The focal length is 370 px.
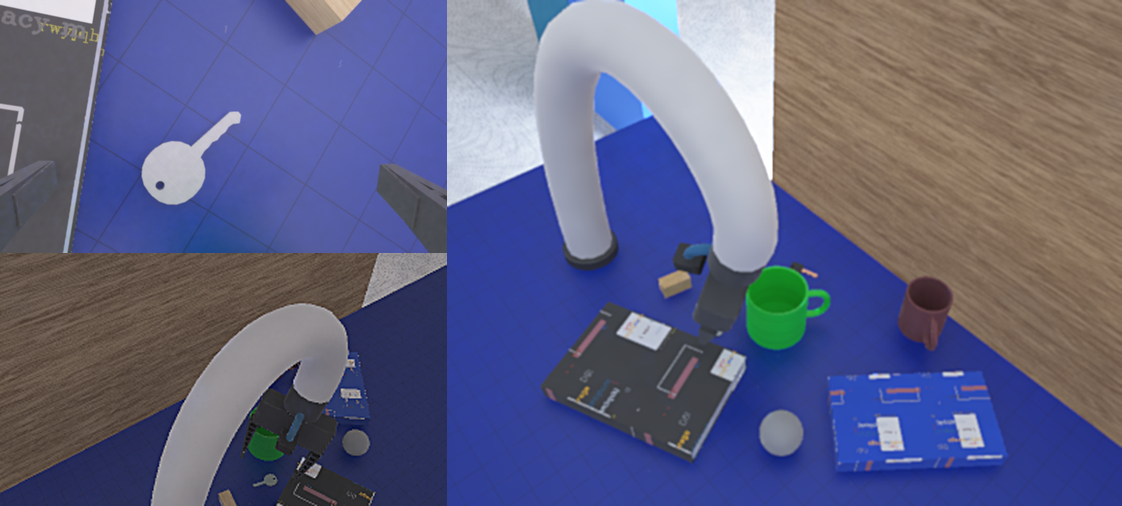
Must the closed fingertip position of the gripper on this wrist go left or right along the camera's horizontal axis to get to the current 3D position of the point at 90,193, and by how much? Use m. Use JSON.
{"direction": "left", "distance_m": 0.054}

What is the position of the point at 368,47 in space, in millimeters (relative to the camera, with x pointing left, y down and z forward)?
(-74, -40, 190)

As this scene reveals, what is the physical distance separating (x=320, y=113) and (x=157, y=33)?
0.283 feet

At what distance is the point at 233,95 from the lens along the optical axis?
0.173 meters

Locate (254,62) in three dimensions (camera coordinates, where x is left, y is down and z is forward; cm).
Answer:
(-1.5, -3.0, 17.5)

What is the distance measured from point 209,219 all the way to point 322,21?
10.4cm

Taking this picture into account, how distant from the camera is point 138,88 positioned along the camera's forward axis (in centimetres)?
16.3

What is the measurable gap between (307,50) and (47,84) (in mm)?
117

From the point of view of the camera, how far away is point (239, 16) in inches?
6.85

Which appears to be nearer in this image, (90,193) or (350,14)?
(90,193)

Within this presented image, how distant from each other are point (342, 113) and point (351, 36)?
39 millimetres

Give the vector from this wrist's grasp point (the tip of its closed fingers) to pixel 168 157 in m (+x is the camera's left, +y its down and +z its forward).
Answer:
(0.022, -0.004, 0.035)

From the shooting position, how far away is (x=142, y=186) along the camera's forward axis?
16.3cm

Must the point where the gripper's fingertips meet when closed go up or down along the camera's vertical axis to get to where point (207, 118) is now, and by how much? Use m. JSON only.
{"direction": "up", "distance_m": 0.020}

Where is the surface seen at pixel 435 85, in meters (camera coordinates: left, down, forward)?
(-0.113, -0.022, 0.199)

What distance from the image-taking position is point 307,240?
180 millimetres

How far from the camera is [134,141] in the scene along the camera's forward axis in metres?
0.162

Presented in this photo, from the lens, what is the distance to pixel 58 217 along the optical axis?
0.130 metres

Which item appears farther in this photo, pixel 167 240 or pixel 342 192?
pixel 342 192

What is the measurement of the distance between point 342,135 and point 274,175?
41mm

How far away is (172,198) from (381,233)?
108mm

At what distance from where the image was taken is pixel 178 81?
0.167 m

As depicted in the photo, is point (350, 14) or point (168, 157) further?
point (350, 14)

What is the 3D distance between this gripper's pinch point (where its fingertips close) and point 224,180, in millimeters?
45

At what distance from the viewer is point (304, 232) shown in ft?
0.590
